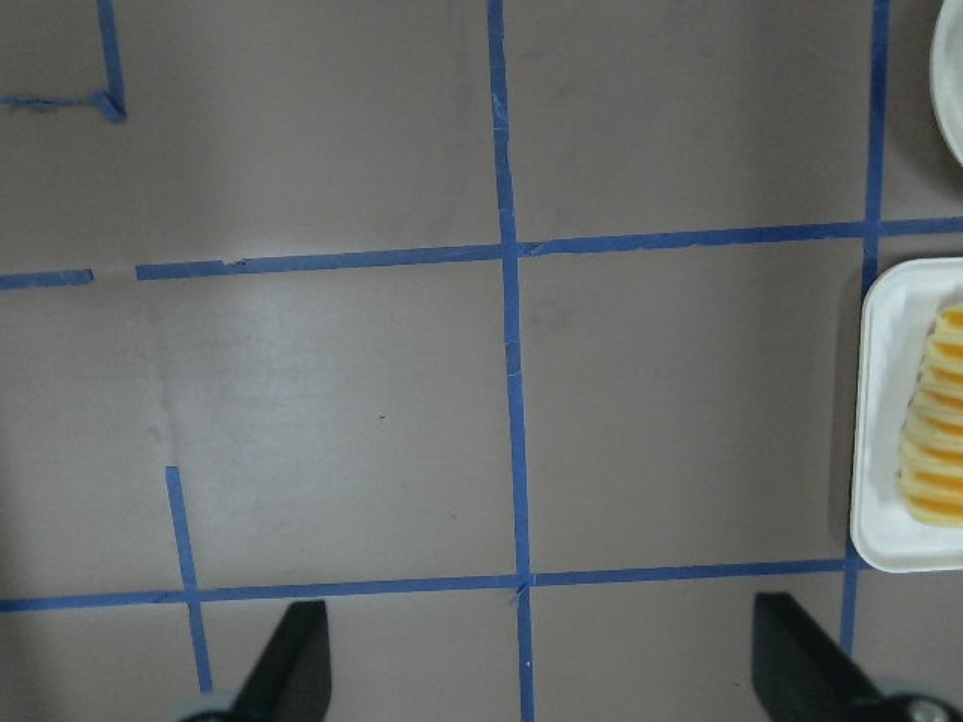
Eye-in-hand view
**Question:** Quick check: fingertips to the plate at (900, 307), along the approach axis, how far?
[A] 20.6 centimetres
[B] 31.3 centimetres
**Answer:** B

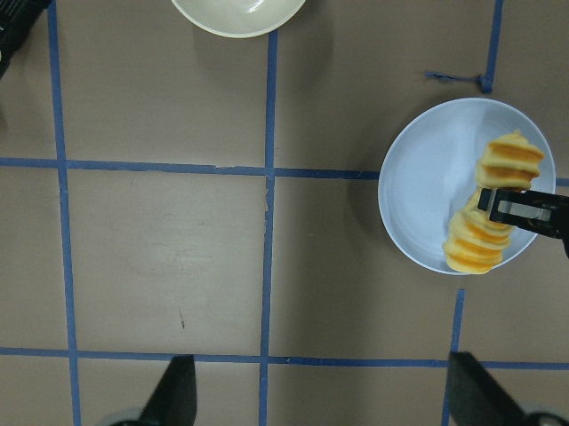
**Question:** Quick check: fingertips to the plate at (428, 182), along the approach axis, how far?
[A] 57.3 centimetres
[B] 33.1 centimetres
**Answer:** B

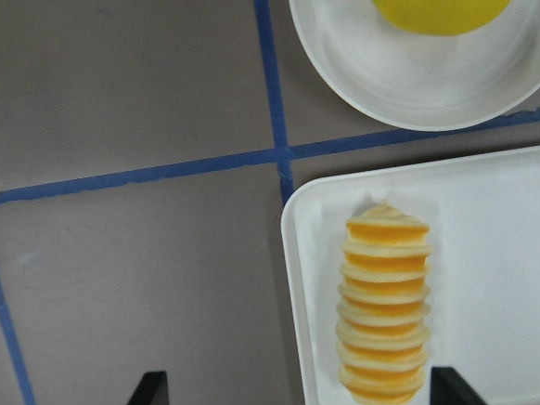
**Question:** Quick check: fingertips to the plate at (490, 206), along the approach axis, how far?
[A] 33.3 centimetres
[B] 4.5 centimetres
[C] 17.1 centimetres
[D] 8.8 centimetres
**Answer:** C

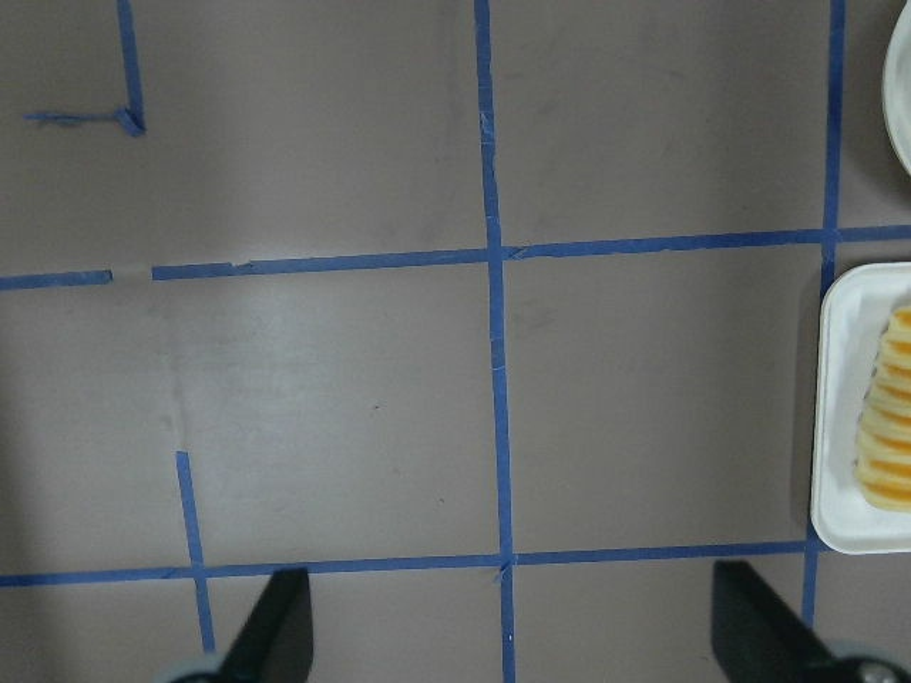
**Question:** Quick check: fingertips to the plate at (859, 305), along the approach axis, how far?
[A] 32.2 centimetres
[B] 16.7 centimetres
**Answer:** A

